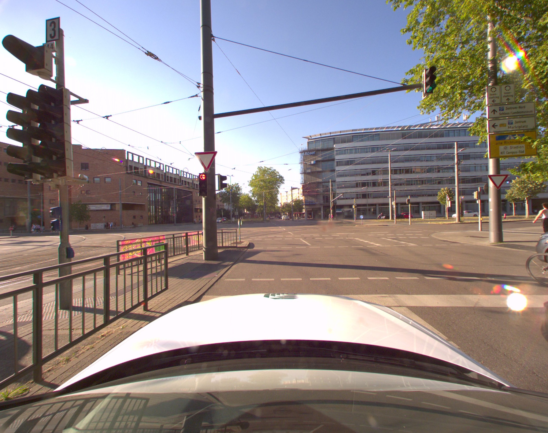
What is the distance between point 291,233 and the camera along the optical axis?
17733 millimetres

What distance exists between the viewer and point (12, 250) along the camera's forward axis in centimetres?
1272

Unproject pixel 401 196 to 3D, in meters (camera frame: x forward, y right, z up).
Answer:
(57.64, 34.78, 5.33)

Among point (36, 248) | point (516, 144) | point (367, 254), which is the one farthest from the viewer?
point (36, 248)

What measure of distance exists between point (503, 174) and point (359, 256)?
30.1 feet

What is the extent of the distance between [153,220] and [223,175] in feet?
216

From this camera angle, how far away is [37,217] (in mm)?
53699

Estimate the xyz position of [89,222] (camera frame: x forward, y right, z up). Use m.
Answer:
(51.89, -47.78, -1.81)

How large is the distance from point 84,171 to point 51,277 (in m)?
63.6

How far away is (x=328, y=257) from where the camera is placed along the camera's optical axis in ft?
24.6

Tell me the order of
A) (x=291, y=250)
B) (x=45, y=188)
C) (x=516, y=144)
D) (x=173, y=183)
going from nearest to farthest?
1. (x=291, y=250)
2. (x=516, y=144)
3. (x=45, y=188)
4. (x=173, y=183)

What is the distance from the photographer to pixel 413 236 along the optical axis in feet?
45.8

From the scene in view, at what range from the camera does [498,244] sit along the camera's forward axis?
9642mm

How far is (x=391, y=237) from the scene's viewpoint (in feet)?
44.9

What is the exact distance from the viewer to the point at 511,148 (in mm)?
9976

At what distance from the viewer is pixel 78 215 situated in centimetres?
4578

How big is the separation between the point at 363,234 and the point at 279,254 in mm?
10219

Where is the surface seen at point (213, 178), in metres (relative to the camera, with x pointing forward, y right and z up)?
(7.61, -2.39, 1.36)

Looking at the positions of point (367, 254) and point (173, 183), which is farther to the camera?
point (173, 183)

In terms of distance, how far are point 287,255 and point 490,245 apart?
9906 mm

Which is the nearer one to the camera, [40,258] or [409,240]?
[40,258]

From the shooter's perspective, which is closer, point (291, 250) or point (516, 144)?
point (291, 250)

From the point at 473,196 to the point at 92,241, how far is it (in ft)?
103
